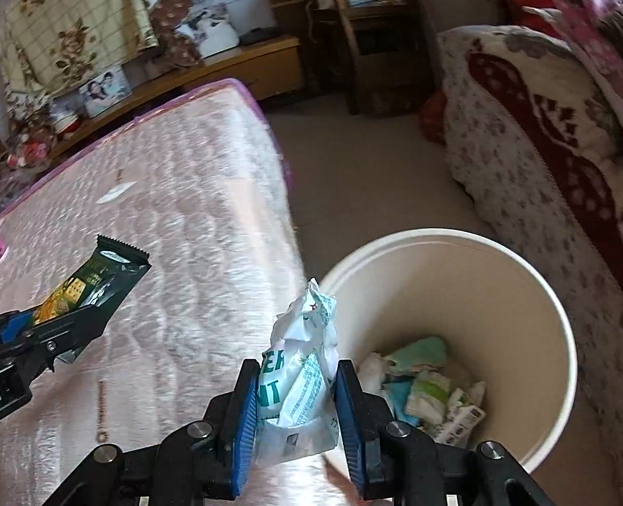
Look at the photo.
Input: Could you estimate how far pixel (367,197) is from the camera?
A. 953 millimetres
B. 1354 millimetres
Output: A. 953 millimetres
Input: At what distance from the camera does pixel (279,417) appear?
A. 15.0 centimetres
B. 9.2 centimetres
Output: B. 9.2 centimetres
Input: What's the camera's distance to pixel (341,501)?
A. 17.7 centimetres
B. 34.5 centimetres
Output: A. 17.7 centimetres
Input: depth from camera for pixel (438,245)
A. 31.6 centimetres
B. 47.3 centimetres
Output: A. 31.6 centimetres
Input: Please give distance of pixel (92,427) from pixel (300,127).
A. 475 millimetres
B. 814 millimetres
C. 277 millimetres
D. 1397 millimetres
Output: D. 1397 millimetres
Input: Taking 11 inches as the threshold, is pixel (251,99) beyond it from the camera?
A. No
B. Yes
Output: B. Yes
